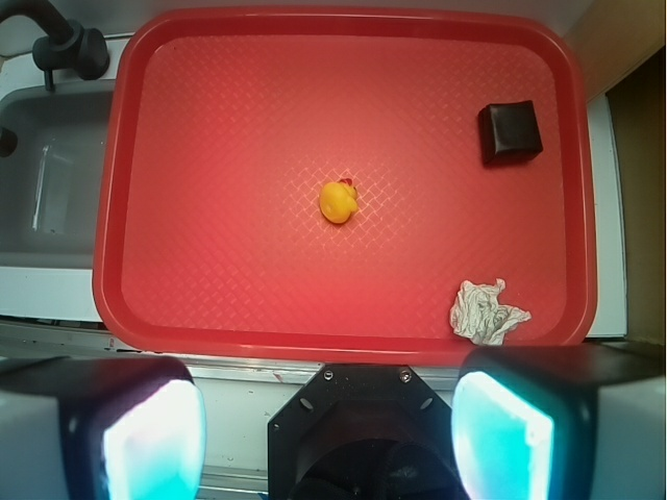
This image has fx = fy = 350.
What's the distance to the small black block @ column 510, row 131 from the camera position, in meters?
0.278 meters.

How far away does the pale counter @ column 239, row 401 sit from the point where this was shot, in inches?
11.4 inches.

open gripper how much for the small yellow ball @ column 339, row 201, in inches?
1.3 inches.

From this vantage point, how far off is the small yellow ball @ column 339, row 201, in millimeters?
276 millimeters.

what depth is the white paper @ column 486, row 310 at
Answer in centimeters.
26.0 centimeters.

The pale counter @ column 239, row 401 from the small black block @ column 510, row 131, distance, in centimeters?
32.2 centimeters.

